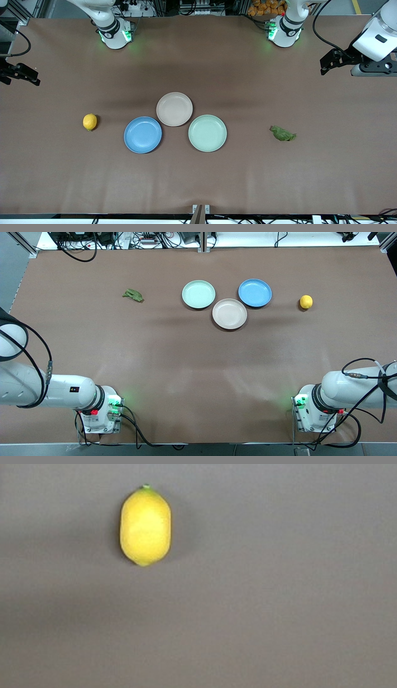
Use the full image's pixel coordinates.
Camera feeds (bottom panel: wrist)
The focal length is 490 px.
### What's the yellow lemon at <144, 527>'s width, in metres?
0.058 m

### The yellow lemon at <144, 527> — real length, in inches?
3.7 in

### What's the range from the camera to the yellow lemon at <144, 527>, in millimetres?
540 mm

